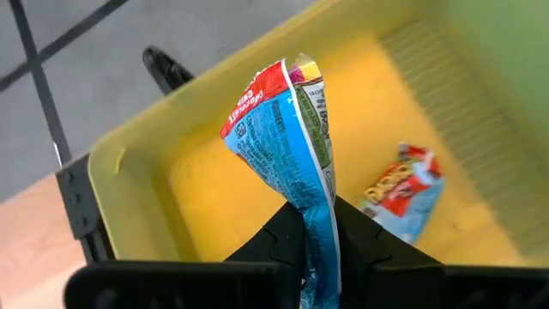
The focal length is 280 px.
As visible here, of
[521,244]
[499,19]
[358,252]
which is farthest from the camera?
[521,244]

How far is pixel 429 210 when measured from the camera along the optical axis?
6.79 inches

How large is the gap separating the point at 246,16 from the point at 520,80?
3.865ft

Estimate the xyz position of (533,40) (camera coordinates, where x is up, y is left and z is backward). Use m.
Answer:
(0.058, -0.127, -0.137)

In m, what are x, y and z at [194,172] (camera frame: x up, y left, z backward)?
(-0.012, 0.067, -0.225)

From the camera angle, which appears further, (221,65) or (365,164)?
(365,164)

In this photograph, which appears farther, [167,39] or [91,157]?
[167,39]

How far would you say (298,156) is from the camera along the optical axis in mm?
75

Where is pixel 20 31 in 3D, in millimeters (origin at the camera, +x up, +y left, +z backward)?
(666, 1355, -1455)

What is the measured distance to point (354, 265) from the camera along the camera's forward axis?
6.4cm

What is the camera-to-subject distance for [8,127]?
1370 mm

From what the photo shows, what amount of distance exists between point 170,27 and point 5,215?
1.201m

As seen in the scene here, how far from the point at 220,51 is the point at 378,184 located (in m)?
1.132

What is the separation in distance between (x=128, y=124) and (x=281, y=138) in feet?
0.442

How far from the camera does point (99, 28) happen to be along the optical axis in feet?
4.382

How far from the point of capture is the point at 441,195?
182 mm

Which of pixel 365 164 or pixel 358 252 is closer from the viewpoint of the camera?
pixel 358 252

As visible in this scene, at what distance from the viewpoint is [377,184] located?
174mm

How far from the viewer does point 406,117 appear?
19.3 cm

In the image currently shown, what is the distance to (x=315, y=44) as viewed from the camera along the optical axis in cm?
17.8

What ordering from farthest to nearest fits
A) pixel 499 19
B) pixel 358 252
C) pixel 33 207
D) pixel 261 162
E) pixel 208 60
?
pixel 208 60 → pixel 33 207 → pixel 499 19 → pixel 261 162 → pixel 358 252

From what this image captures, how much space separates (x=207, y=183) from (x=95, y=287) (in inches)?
7.42

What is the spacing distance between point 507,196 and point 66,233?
1.101 ft
